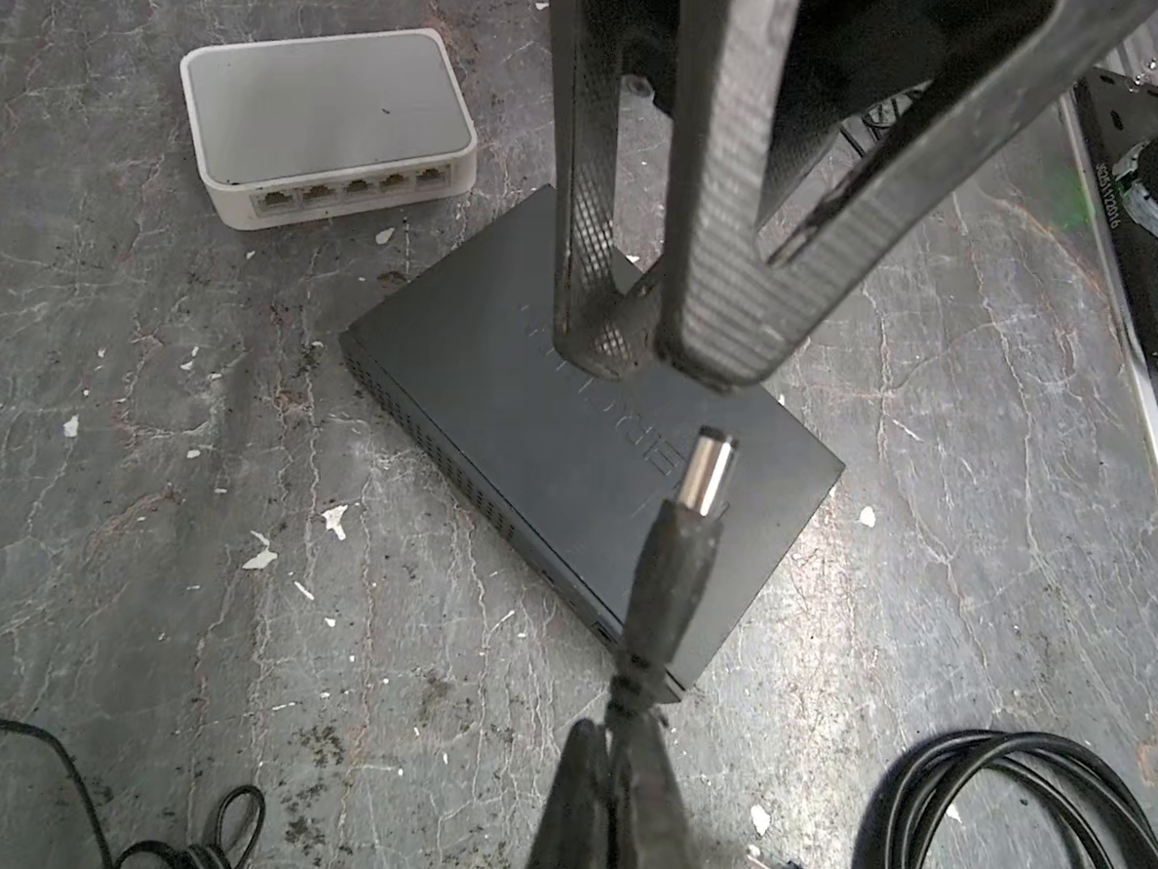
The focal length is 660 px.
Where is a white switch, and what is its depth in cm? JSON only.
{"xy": [330, 120], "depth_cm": 26.2}
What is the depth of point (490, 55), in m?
0.325
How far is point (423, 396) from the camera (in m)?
0.220
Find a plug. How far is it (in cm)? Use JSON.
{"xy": [703, 481], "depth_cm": 7.9}
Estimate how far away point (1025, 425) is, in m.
0.305
